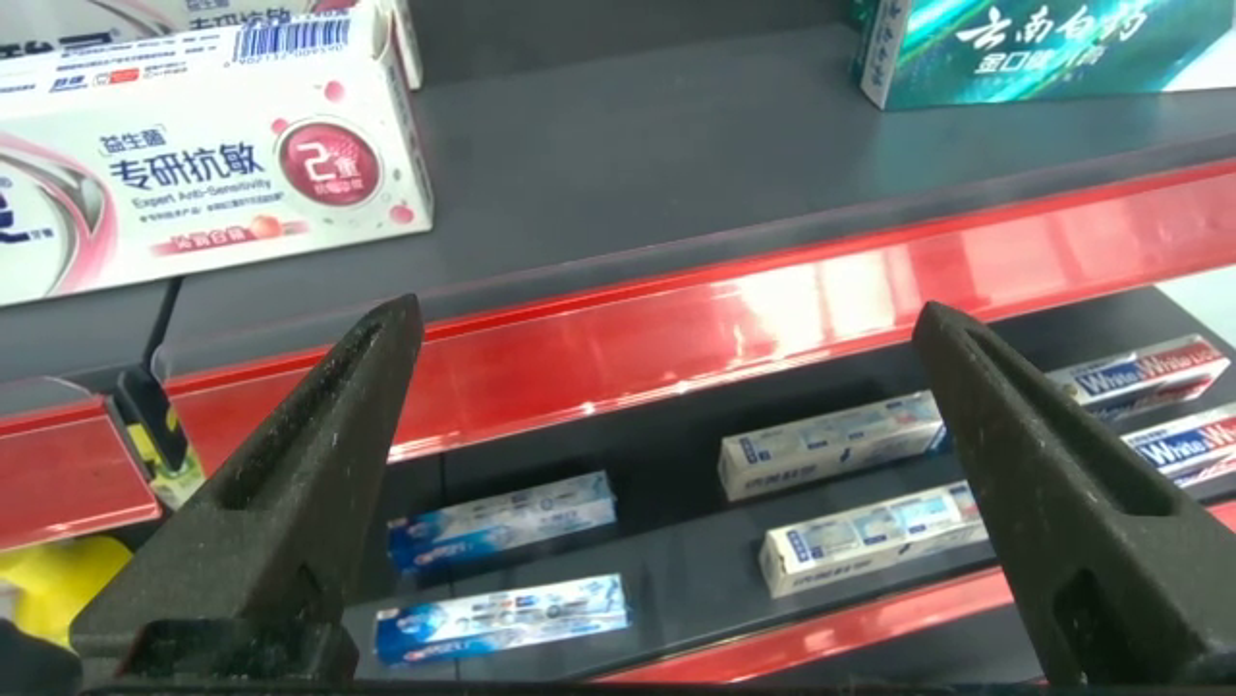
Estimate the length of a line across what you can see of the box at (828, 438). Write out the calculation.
Actual size ≈ 6.1 cm
Endpoints: (823, 416), (837, 475)
Size in the image = √((837 - 823)² + (475 - 416)²) = 61 px
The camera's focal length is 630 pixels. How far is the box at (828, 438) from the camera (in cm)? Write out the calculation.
Distance from the camera = focal length · actual size / size in the image = 630 · 6.1 / 61 = 63.0 cm
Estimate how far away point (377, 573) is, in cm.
58.5
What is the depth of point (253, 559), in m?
0.07
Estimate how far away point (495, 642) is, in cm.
53.3
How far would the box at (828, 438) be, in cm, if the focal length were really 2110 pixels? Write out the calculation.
Distance from the camera = focal length · actual size / size in the image = 2110 · 6.1 / 61 = 211.0 cm
